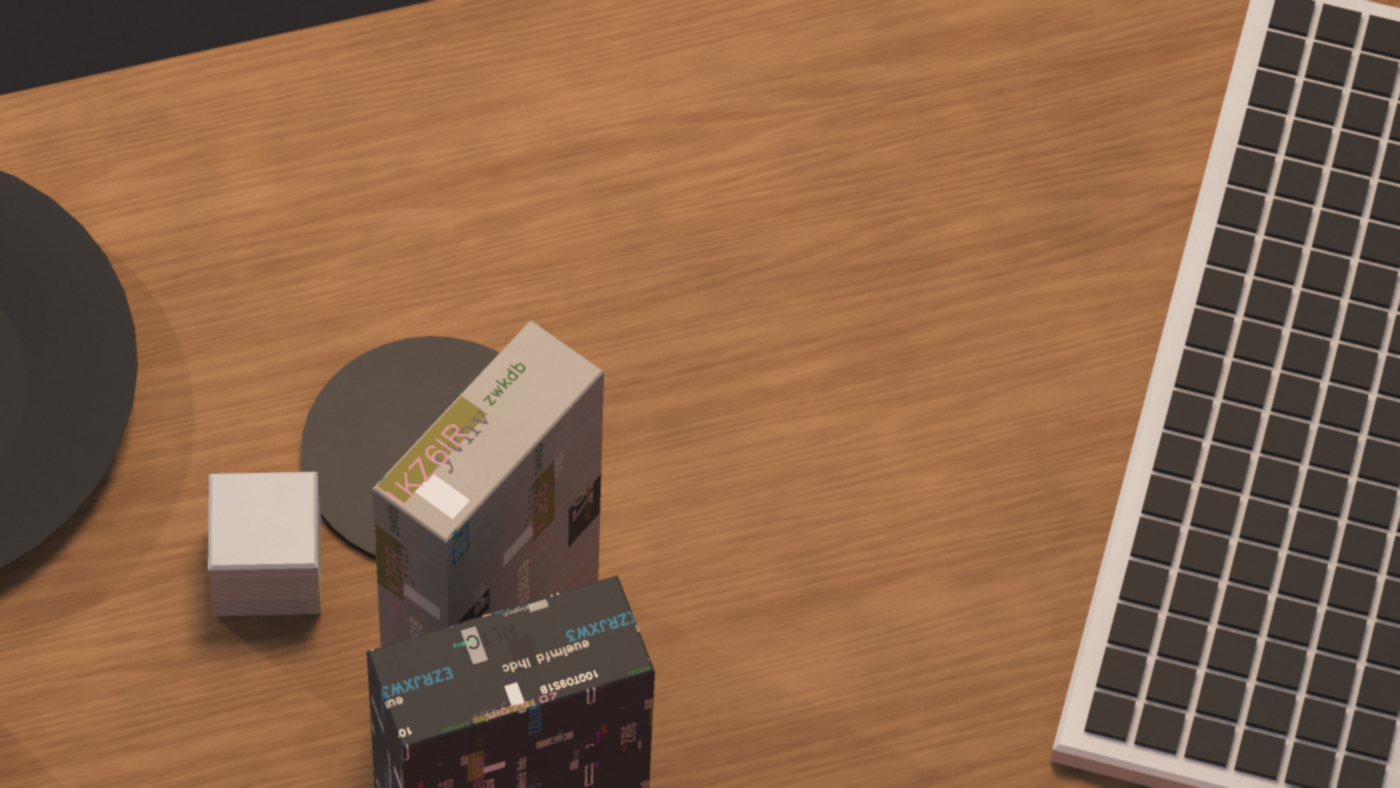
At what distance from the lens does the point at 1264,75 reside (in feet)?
6.850

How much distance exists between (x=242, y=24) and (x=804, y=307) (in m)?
1.195

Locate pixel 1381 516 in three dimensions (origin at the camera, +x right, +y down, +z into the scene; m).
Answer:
(0.258, 0.046, 1.993)

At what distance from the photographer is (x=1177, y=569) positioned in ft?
6.505

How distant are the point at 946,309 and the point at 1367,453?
17.4 centimetres

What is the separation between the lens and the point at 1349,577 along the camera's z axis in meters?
1.980

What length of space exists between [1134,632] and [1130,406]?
0.107 m

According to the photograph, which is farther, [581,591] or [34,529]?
[34,529]

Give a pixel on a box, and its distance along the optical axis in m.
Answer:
[495,494], 1.817 m

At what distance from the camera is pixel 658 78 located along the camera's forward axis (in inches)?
82.64

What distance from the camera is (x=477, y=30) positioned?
210.8cm

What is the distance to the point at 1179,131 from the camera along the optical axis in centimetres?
209.4

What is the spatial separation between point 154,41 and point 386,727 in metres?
1.445

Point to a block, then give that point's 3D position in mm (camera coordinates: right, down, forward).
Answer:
(264,543), at (-161, 55, 1947)

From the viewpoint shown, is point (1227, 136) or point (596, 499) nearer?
point (596, 499)

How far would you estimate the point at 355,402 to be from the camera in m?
2.019

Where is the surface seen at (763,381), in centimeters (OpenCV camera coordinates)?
(2.5, -0.5, 203.3)

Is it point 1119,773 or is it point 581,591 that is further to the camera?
point 1119,773

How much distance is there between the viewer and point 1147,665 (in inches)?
77.27
